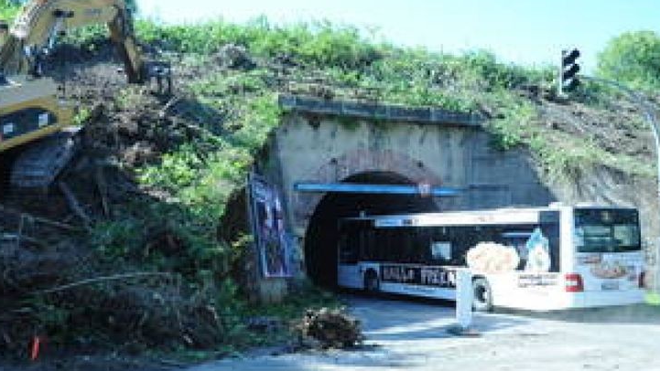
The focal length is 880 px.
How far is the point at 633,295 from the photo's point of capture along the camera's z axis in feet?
59.5

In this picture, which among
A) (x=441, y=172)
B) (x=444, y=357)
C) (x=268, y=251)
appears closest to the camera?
(x=444, y=357)

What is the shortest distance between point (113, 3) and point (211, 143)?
3.52 metres

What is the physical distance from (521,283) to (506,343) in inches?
201

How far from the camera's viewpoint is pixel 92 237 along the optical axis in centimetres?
1326

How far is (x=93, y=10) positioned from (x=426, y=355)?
30.7ft

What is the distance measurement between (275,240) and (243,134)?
9.88 feet

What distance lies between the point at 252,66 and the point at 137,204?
12818 mm

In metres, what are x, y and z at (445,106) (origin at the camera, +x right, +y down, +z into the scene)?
(3.38, -2.32, 26.14)

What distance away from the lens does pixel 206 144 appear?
18.6 metres

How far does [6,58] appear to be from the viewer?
15.0m

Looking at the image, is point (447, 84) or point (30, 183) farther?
point (447, 84)

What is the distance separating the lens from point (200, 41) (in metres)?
28.7

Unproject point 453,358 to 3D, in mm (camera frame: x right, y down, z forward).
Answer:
(1662, 2339, 11954)

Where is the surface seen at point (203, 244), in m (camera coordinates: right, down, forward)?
(-2.02, 0.94, 14.03)

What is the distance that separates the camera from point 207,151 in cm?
1830

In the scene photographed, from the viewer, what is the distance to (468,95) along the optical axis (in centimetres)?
2878

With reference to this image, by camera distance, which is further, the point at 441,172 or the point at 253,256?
the point at 441,172

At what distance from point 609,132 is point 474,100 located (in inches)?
182

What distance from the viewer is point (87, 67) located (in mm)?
23648

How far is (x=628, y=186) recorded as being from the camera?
2343 centimetres

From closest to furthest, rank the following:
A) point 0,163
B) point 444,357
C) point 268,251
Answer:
point 444,357, point 0,163, point 268,251

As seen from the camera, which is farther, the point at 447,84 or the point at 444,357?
the point at 447,84
